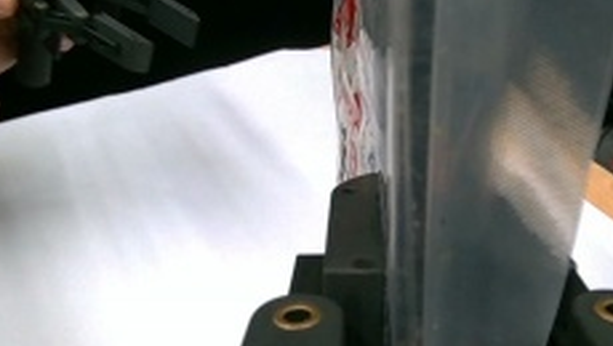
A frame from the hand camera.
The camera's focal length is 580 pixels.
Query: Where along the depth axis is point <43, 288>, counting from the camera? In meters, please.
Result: about 0.465 m
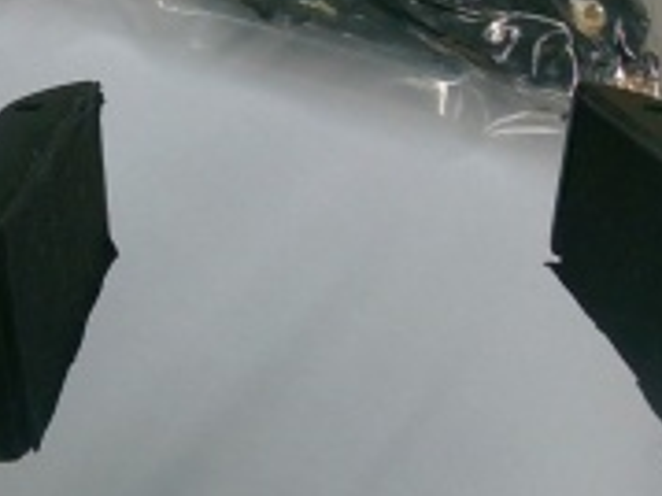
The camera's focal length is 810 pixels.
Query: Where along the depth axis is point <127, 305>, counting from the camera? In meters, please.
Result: about 0.206 m
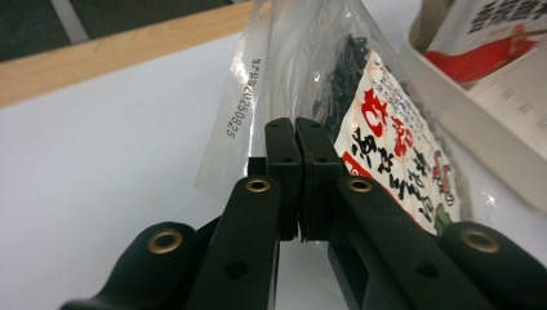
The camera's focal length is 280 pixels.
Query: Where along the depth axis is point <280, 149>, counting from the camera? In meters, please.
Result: about 0.095 m
